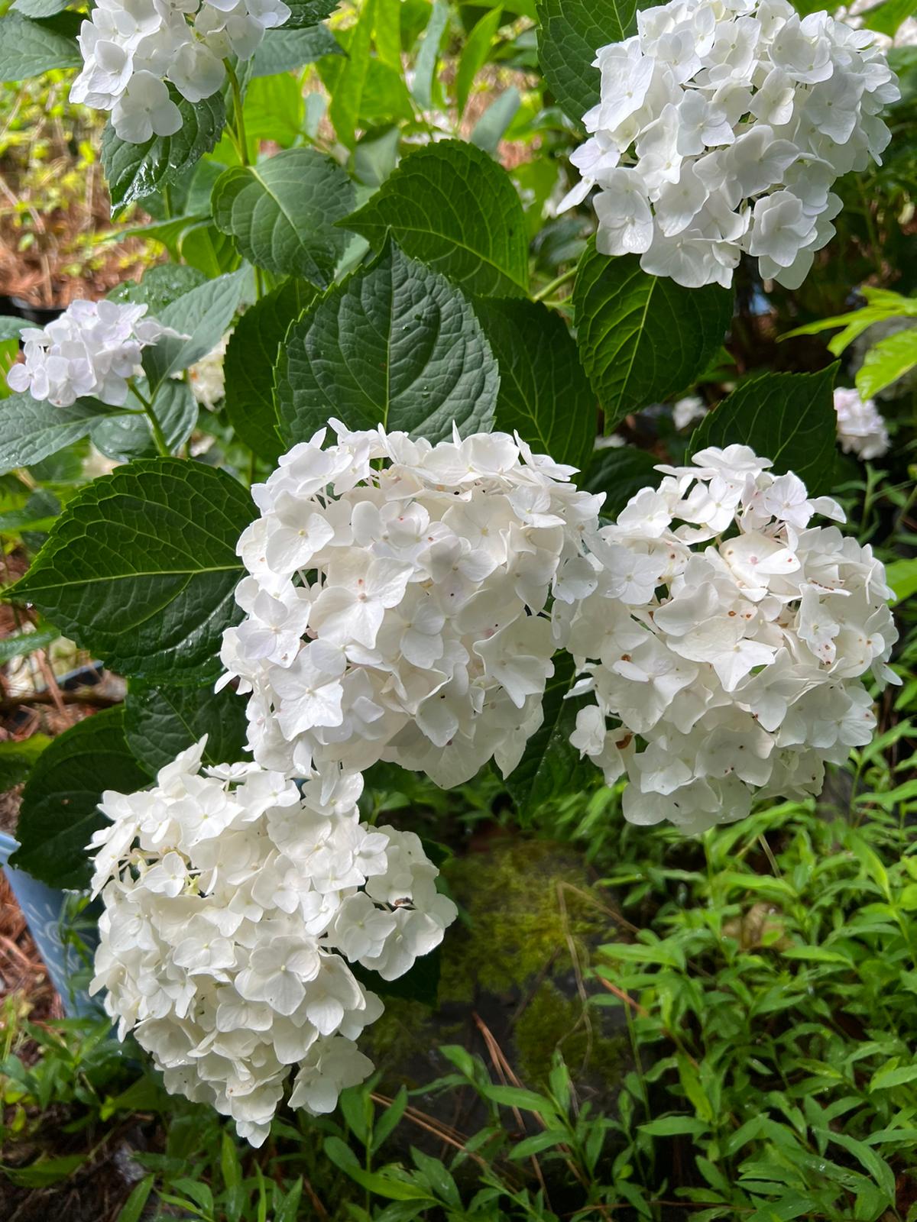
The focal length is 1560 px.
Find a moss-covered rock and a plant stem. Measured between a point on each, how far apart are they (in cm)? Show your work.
Moss-covered rock: at (513, 975), depth ≈ 90.9 cm
Plant stem: at (238, 113), depth ≈ 71.4 cm
Difference in the image plane ≈ 46.1 cm
Depth difference = 90.9 − 71.4 = 19.5 cm
Straight-line distance = √(difference in the image plane² + depth difference²) = √(46.1² + 19.5²) = 50.1 cm
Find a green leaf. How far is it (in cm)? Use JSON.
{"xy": [144, 566], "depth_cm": 64.6}
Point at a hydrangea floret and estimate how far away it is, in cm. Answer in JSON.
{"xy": [256, 930], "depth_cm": 61.8}
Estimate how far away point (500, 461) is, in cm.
55.3
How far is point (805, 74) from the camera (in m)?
0.603
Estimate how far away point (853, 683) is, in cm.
60.3
